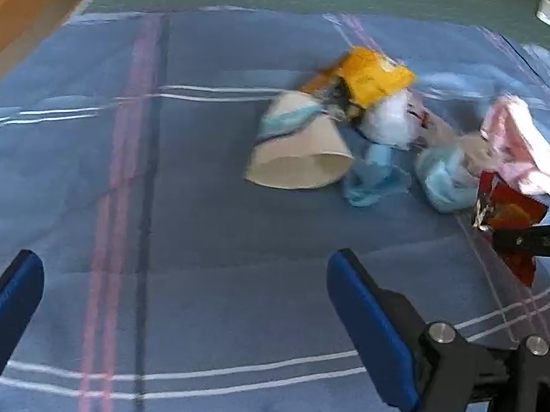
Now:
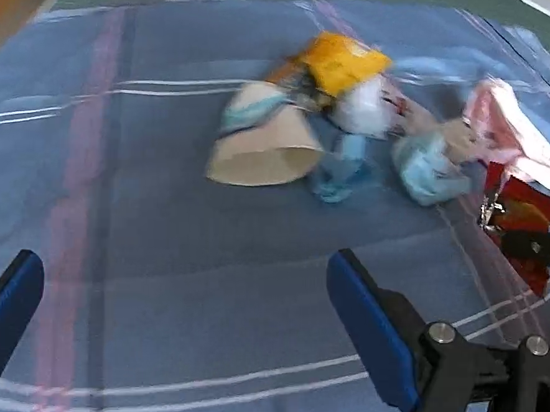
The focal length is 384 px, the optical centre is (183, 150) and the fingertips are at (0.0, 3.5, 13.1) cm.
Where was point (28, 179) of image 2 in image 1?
[66, 176]
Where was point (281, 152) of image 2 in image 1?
[315, 158]
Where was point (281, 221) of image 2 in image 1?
[314, 222]
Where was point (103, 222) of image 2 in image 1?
[146, 218]
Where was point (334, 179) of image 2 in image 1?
[363, 185]
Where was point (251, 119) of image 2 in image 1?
[287, 127]
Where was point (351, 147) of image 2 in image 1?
[378, 156]
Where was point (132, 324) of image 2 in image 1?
[174, 313]
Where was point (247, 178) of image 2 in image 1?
[284, 181]
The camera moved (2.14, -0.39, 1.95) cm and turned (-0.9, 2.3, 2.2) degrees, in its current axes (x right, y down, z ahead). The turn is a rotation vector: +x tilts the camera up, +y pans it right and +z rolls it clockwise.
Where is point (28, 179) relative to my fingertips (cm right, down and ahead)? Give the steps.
Match in image 1: (66, 176)
Lens distortion: too large to triangulate
Depth ≈ 32.9 cm
Right of the camera ≈ -14.1 cm
Down from the camera ≈ 2.6 cm
Offset = (right, down, depth) − fingertips = (-14.1, 2.6, 32.9) − (0.0, 3.5, 13.1) = (-14.1, -0.9, 19.8) cm
Between the fingers? no
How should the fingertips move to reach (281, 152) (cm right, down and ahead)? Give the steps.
Match in image 1: (315, 158)
Lens distortion: too large to triangulate
Depth ≈ 29.3 cm
Right of the camera ≈ 7.7 cm
Down from the camera ≈ 0.1 cm
Offset = (right, down, depth) − fingertips = (7.7, 0.1, 29.3) − (0.0, 3.5, 13.1) = (7.7, -3.4, 16.2) cm
Between the fingers? no
